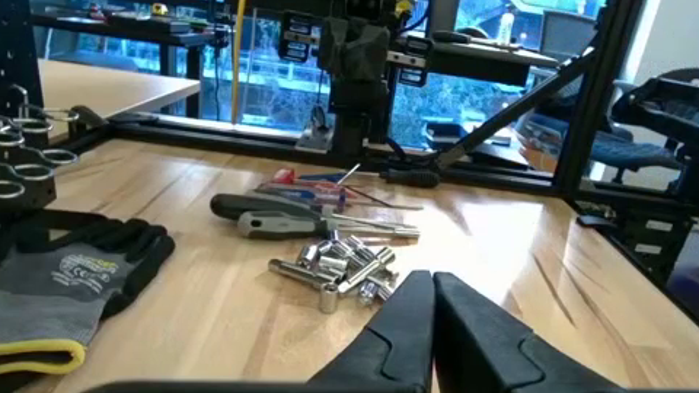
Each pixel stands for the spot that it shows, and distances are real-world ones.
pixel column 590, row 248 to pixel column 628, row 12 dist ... 34.9 cm.
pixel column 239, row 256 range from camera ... 46.0 cm.
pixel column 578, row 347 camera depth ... 38.5 cm.
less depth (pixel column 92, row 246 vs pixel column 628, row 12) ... Pixel column 92, row 246.
